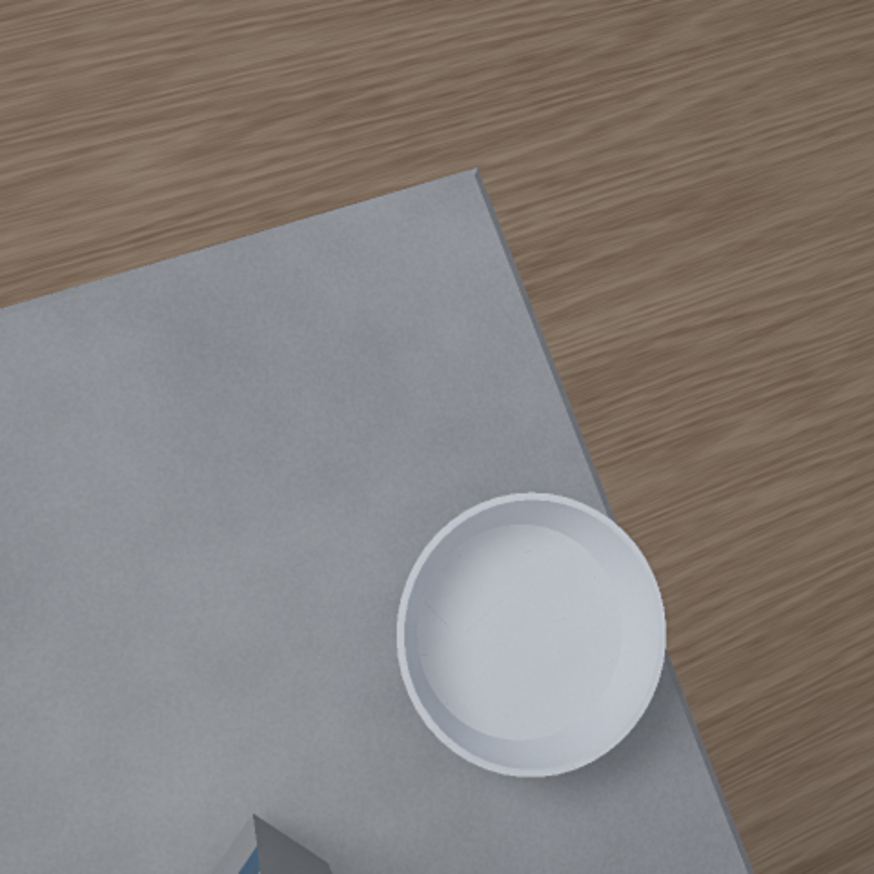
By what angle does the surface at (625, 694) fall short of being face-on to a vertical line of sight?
roughly 66°
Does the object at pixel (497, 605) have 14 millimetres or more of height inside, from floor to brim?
no
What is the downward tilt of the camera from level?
roughly 76°
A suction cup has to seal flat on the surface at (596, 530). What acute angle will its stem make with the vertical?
roughly 67°
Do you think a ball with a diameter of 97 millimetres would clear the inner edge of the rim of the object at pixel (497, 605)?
no
